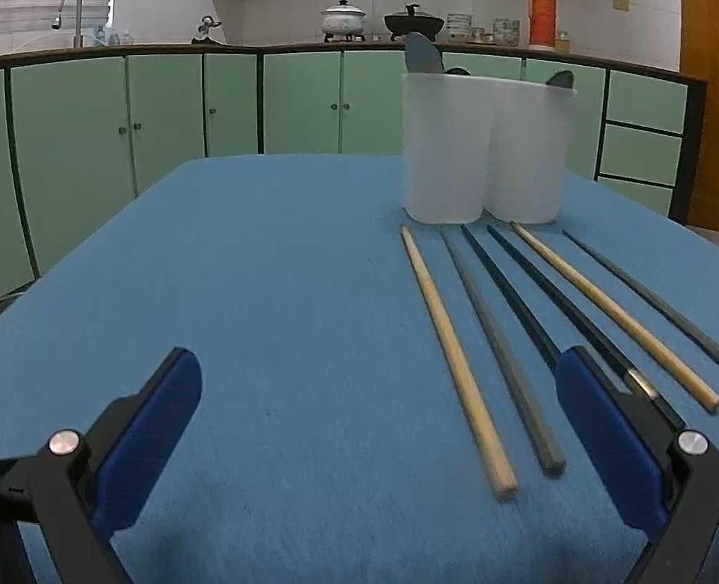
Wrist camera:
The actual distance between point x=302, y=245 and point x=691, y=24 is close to 2.560 m.
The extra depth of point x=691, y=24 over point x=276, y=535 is 1.378 m.
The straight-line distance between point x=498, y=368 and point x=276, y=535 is 0.119 m.
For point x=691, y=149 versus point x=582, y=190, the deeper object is point x=691, y=149.
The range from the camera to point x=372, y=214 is 0.375 m.
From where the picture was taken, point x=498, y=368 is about 0.187 m away.
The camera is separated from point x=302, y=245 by 0.310 m.
